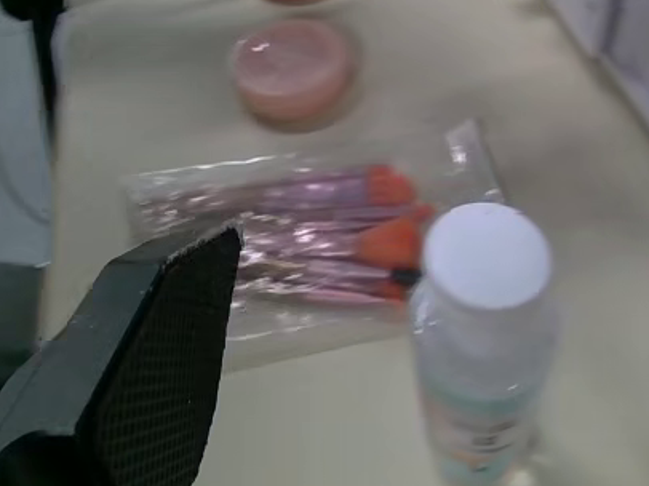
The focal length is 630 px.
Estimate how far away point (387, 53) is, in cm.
29.4
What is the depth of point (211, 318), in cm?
8.6
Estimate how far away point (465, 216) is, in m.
0.109
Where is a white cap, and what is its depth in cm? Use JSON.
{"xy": [486, 251], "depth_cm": 10.4}
